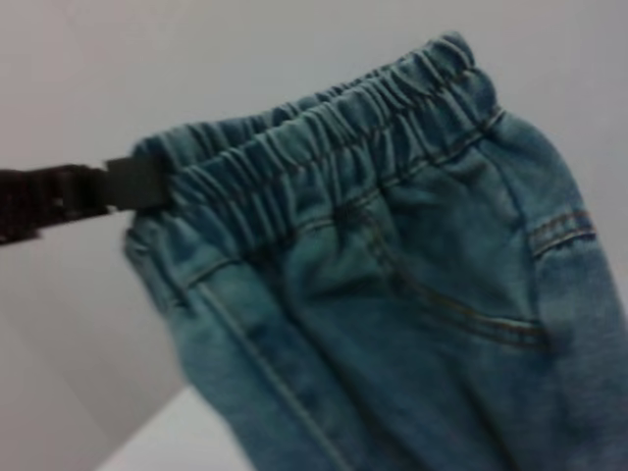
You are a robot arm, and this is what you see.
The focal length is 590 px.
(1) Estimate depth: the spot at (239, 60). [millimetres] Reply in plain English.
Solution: In camera coordinates, the spot at (239, 60) has a depth of 489 mm.
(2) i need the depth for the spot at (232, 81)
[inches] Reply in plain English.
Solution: Measured from the camera, the spot at (232, 81) is 19.8 in away.
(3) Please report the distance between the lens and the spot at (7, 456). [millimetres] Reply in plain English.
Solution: The depth of the spot at (7, 456) is 802 mm.
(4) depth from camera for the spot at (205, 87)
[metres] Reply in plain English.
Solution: In camera coordinates, the spot at (205, 87) has a depth of 0.515 m.
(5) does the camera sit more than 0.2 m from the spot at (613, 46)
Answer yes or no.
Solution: Yes.
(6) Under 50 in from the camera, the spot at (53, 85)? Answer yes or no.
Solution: Yes.
